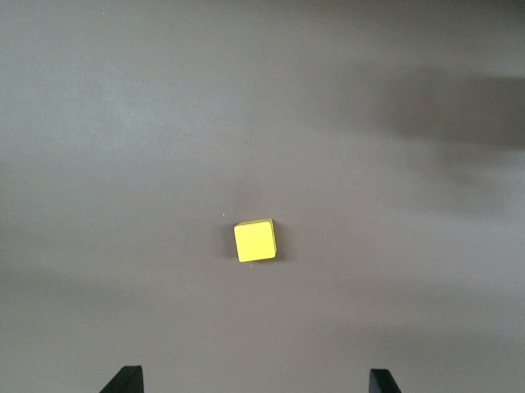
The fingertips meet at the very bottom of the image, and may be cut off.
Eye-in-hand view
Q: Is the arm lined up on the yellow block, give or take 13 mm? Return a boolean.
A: False
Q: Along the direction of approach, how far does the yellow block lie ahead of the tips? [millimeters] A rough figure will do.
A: For the fingertips to be even with the yellow block, the arm must advance 355 mm.
